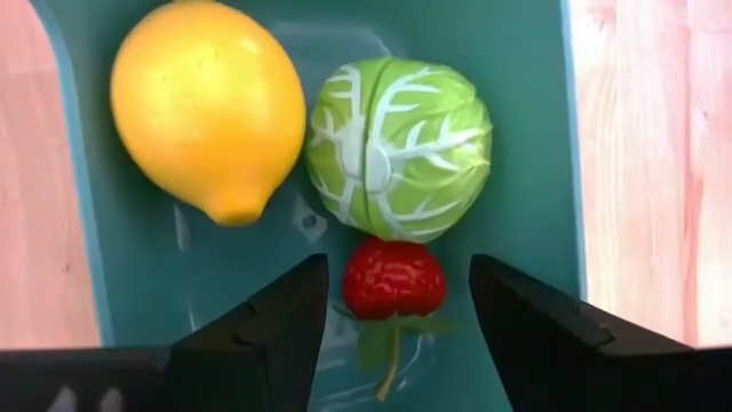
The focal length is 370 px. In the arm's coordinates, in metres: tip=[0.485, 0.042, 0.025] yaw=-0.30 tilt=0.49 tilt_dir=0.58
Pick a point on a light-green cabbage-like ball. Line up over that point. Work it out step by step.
Light-green cabbage-like ball: pixel (397, 147)
Where the gripper would land: (403, 274)
Gap right in the picture ≈ -0.009 m
Gap up in the picture ≈ 0.034 m
Picture right, in the arm's axes = (cos(yaw), sin(yaw)) = (cos(-0.30), sin(-0.30)) = (0.955, -0.296)
Picture up, in the arm's axes = (-sin(yaw), cos(yaw)) = (0.296, 0.955)
Move = gap right × picture right + gap up × picture up = -0.009 × (0.955, -0.296) + 0.034 × (0.296, 0.955) = (0.001, 0.035) m
Target = tip + move = (0.485, 0.042) + (0.001, 0.035) = (0.486, 0.077) m
Distance to move = √(0.001² + 0.035²) = 0.035 m
Lined up already (within 0.02 m)? 0.035 ≥ 0.02, so no
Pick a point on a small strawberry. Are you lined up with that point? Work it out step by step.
Small strawberry: pixel (395, 287)
Where the gripper would land: (403, 274)
Gap right in the picture ≈ -0.003 m
Gap up in the picture ≈ -0.003 m
Picture right, in the arm's axes = (cos(yaw), sin(yaw)) = (cos(-0.30), sin(-0.30)) = (0.955, -0.296)
Picture up, in the arm's axes = (-sin(yaw), cos(yaw)) = (0.296, 0.955)
Move = gap right × picture right + gap up × picture up = -0.003 × (0.955, -0.296) + (-0.003) × (0.296, 0.955) = (-0.004, -0.002) m
Target = tip + move = (0.485, 0.042) + (-0.004, -0.002) = (0.481, 0.040) m
Distance to move = √((-0.004)² + (-0.002)²) = 0.004 m
Lined up (within 0.02 m)? 0.004 < 0.02, so yes
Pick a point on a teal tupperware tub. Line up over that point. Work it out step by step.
Teal tupperware tub: pixel (178, 267)
Where the gripper would land: (403, 274)
Gap right in the picture ≈ -0.064 m
Gap up in the picture ≈ 0.002 m
Picture right, in the arm's axes = (cos(yaw), sin(yaw)) = (cos(-0.30), sin(-0.30)) = (0.955, -0.296)
Picture up, in the arm's axes = (-sin(yaw), cos(yaw)) = (0.296, 0.955)
Move = gap right × picture right + gap up × picture up = -0.064 × (0.955, -0.296) + 0.002 × (0.296, 0.955) = (-0.061, 0.021) m
Target = tip + move = (0.485, 0.042) + (-0.061, 0.021) = (0.424, 0.063) m
Distance to move = √((-0.061)² + 0.021²) = 0.065 m
Lined up already (within 0.02 m)? 0.065 ≥ 0.02, so no
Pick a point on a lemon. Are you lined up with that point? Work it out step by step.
Lemon: pixel (207, 90)
Where the gripper would land: (403, 274)
Gap right in the picture ≈ -0.052 m
Gap up in the picture ≈ 0.044 m
Picture right, in the arm's axes = (cos(yaw), sin(yaw)) = (cos(-0.30), sin(-0.30)) = (0.955, -0.296)
Picture up, in the arm's axes = (-sin(yaw), cos(yaw)) = (0.296, 0.955)
Move = gap right × picture right + gap up × picture up = -0.052 × (0.955, -0.296) + 0.044 × (0.296, 0.955) = (-0.037, 0.057) m
Target = tip + move = (0.485, 0.042) + (-0.037, 0.057) = (0.448, 0.099) m
Distance to move = √((-0.037)² + 0.057²) = 0.068 m
Lined up (within 0.02 m)? 0.068 ≥ 0.02, so no
